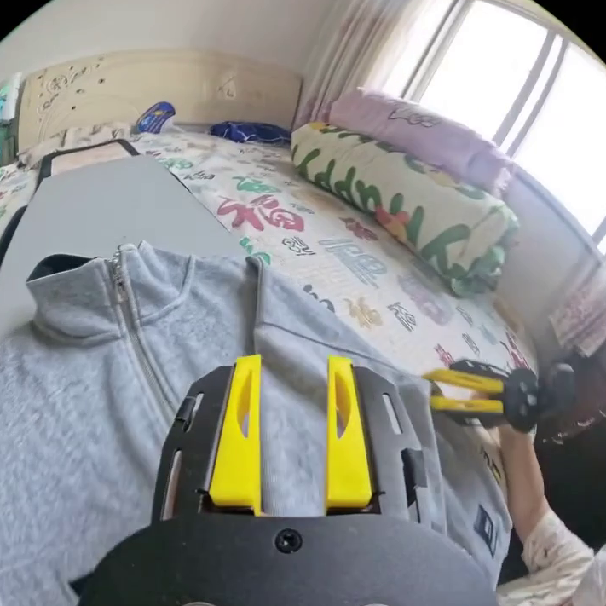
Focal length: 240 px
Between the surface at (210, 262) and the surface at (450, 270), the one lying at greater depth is the surface at (450, 270).
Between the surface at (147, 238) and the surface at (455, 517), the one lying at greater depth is the surface at (147, 238).
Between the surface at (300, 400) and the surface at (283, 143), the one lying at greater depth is the surface at (283, 143).
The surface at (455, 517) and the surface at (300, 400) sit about 252 mm from each other.
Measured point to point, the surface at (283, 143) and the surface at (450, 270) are 1295 mm apart.
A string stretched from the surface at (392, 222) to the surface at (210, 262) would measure 600 mm.
